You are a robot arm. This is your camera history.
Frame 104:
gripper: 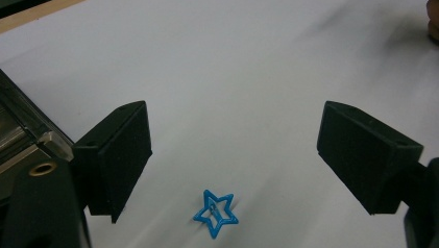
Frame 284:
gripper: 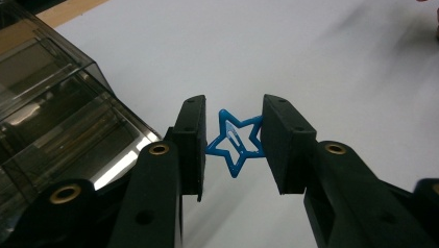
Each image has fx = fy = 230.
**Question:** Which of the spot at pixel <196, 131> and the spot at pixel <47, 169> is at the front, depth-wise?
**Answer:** It's the spot at pixel <196, 131>.

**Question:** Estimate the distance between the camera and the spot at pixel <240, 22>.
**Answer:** 34.8 centimeters or so.

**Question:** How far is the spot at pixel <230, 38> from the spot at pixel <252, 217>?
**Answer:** About 24.6 centimeters, straight-line.

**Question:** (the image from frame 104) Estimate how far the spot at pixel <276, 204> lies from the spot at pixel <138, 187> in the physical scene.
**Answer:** Looks like 10.6 centimeters.

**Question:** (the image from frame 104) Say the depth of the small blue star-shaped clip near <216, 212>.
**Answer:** 16.2 centimeters or so.

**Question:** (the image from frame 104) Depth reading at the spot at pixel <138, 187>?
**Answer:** 17.6 centimeters.

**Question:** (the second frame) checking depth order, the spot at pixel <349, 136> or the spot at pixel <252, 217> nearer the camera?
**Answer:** the spot at pixel <252, 217>

